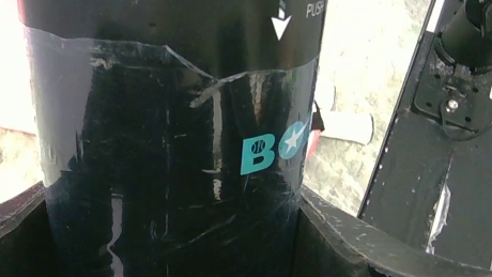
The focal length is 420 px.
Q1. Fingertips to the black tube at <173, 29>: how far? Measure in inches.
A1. 3.5 in

